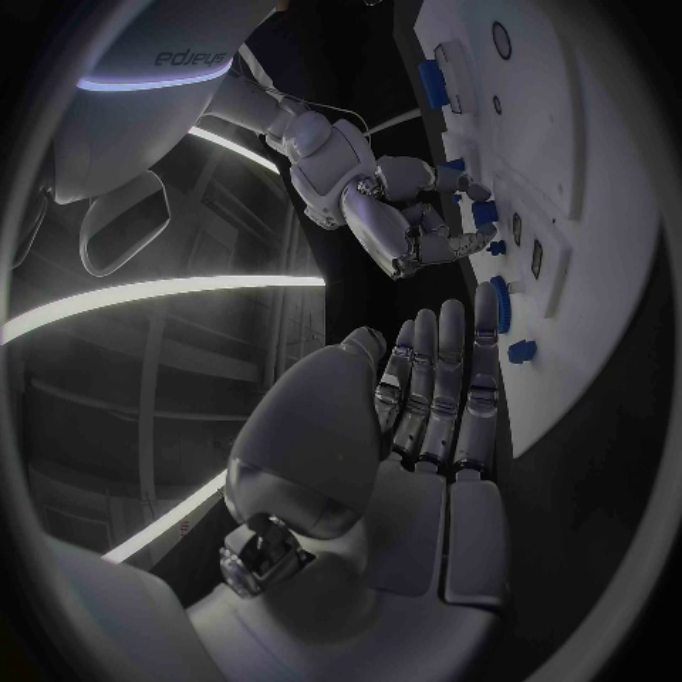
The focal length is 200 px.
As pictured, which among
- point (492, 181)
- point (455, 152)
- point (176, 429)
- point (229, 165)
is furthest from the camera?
point (229, 165)

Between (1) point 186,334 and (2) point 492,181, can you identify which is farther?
(1) point 186,334

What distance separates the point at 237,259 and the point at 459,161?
8.442ft

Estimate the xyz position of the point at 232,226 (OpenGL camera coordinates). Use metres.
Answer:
(-1.472, 1.193, -2.111)

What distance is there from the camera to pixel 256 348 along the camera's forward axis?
219.9cm

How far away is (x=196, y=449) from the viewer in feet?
5.109

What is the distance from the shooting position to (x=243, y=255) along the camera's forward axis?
7.339ft

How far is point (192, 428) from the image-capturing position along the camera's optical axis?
1.550 m

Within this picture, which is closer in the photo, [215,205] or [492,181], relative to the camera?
[492,181]

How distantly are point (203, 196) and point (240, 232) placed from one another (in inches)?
25.28

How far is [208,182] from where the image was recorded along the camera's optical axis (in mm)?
1818

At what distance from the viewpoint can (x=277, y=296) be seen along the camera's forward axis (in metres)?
2.094

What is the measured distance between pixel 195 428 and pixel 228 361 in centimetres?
71.0

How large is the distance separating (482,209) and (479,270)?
0.552 feet

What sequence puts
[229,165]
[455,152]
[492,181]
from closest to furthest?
[492,181] < [455,152] < [229,165]

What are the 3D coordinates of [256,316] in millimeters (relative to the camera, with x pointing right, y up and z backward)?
(-1086, 240, -2221)

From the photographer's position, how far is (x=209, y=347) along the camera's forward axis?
69.33 inches

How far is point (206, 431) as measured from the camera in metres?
1.665

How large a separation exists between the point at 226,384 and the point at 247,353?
392 millimetres

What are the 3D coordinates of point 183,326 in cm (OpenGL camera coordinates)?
(-162.1, 11.7, -154.9)

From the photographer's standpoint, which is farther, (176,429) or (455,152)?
(176,429)

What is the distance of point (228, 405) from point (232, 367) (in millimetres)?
427

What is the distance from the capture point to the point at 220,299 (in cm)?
187.3
